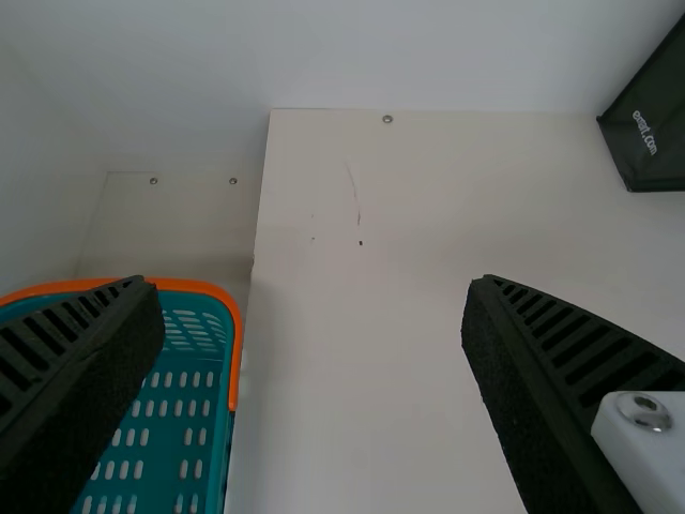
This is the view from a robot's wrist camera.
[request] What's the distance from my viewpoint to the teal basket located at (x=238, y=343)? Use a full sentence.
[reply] The z-distance from the camera to the teal basket located at (x=238, y=343) is 15.7 in.
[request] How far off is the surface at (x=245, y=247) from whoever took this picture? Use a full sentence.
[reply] The surface at (x=245, y=247) appears at a camera distance of 25.8 in.
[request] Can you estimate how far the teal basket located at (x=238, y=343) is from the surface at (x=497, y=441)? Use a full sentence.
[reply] As the crow flies, the surface at (x=497, y=441) to the teal basket located at (x=238, y=343) is 10.5 in.
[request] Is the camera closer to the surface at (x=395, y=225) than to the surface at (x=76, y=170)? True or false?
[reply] true
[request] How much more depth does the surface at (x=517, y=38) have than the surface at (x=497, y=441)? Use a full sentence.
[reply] Behind the surface at (x=497, y=441), at a greater camera distance, sits the surface at (x=517, y=38), by 4.2 in.
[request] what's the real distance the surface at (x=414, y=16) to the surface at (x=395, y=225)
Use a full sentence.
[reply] The estimated distance from the surface at (x=395, y=225) to the surface at (x=414, y=16) is 9.7 in.
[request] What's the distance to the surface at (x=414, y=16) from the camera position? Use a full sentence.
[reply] Measured from the camera, the surface at (x=414, y=16) is 19.1 in away.
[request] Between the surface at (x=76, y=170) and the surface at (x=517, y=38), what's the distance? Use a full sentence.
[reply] From the surface at (x=76, y=170) to the surface at (x=517, y=38) it is 25.9 in.
